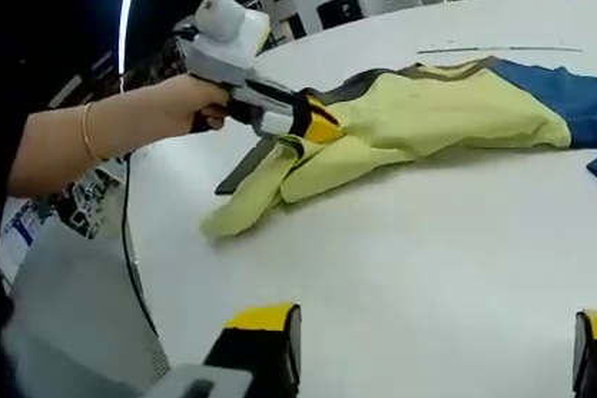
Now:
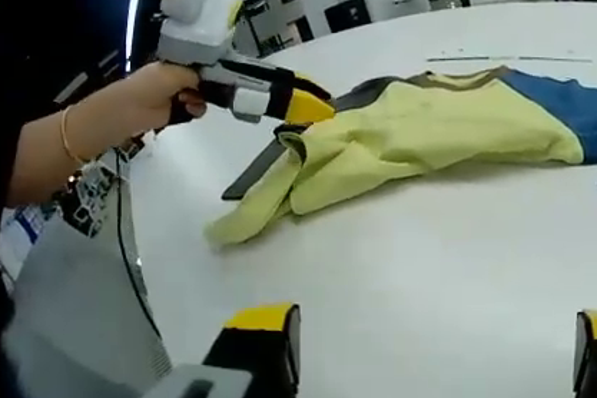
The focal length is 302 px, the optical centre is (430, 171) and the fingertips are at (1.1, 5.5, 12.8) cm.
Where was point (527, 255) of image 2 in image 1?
[516, 239]
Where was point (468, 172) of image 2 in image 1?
[456, 158]
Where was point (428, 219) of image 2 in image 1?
[418, 205]
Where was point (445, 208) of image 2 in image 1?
[434, 193]
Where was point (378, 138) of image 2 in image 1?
[368, 129]
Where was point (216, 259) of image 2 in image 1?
[212, 253]
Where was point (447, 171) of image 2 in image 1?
[435, 157]
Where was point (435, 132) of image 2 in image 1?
[425, 121]
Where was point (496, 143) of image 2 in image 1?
[483, 129]
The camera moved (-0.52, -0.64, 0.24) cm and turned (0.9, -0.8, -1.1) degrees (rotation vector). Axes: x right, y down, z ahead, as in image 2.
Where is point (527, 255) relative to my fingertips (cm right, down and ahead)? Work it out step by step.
Match in image 1: (516, 239)
Lens distortion: too large to triangulate
Depth ≈ 17.2 cm
Right of the camera ≈ 5.9 cm
Down from the camera ≈ 5.1 cm
Offset = (right, down, depth) - fingertips = (5.9, 5.1, 17.2) - (1.1, 5.5, 12.8) = (4.8, -0.4, 4.4) cm
Between the fingers? no
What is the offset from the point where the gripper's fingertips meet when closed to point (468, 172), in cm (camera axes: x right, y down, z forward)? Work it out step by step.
Match in image 1: (456, 158)
Lens distortion: small
Without the rotation = (456, 158) rotated by (-0.9, 0.8, 1.1) degrees = (460, 163)
Disparity in y = 163 - 172 = -9 px, too small to triangulate
Depth ≈ 25.0 cm
Right of the camera = (x - centre x) · depth / focal length = (468 - 430) · 25.0 / 302 = 3.1 cm
Down from the camera = (y - centre y) · depth / focal length = (172 - 171) · 25.0 / 302 = 0.1 cm
Offset = (right, down, depth) - fingertips = (3.1, 0.1, 25.0) - (1.1, 5.5, 12.8) = (2.0, -5.4, 12.2) cm
Between the fingers? no
